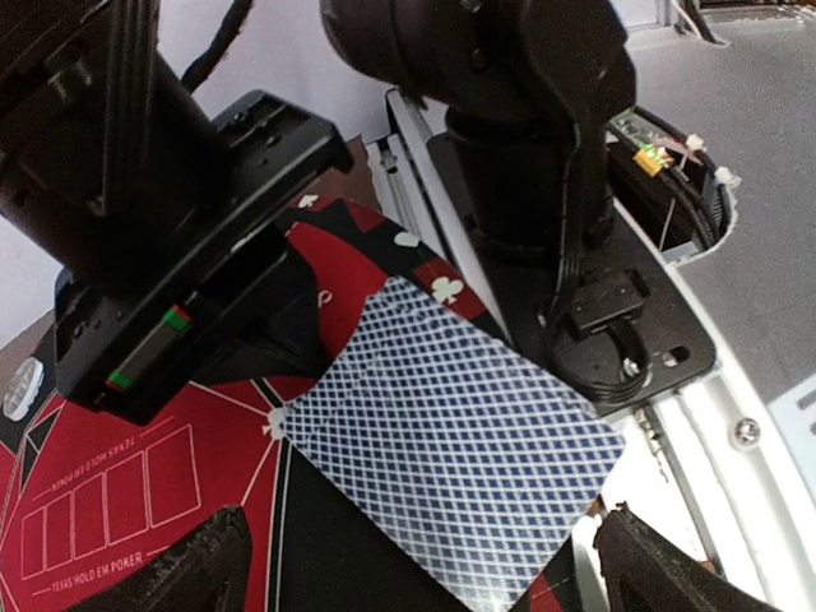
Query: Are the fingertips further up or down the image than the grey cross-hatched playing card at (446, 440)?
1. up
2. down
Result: 2
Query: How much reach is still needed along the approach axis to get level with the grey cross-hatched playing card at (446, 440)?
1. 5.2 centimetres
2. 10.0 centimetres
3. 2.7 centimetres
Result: 1
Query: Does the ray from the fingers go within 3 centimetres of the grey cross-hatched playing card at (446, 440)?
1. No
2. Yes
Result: 2
